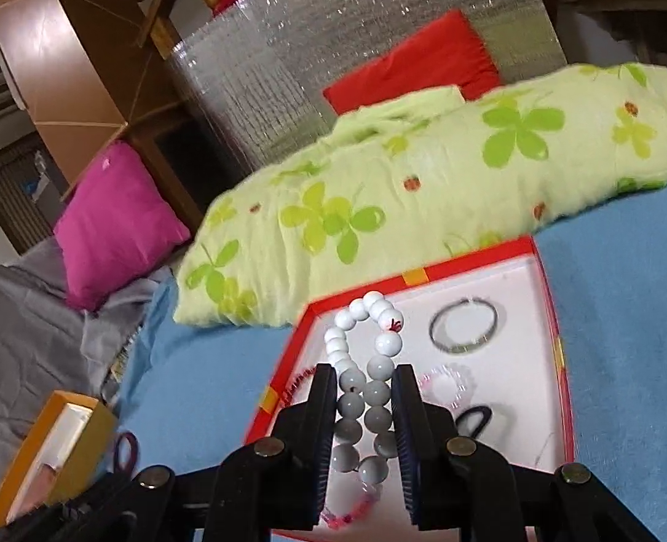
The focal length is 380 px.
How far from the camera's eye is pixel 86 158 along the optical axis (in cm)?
94.7

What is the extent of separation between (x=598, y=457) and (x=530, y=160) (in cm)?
28.4

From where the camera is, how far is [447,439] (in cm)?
7.8

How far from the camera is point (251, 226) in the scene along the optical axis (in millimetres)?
532

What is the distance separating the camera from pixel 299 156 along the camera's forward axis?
739 millimetres

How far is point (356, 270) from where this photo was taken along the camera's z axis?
1.461 ft

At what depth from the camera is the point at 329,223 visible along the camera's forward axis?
468 millimetres

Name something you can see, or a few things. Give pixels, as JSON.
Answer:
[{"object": "white bead bracelet", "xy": [363, 365]}]

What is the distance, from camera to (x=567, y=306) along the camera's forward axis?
0.271 metres

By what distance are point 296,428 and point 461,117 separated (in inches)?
16.50

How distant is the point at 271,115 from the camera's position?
3.322ft

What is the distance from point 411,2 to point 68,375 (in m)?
1.187

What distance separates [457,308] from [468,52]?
69.6 cm

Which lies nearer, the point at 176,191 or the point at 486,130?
the point at 486,130

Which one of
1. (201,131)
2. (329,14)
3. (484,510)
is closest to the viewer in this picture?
(484,510)

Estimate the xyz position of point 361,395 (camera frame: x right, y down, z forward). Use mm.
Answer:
(9, 42, 122)

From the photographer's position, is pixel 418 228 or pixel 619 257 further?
pixel 418 228

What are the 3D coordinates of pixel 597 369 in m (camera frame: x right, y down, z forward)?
(0.186, 0.070, 0.213)
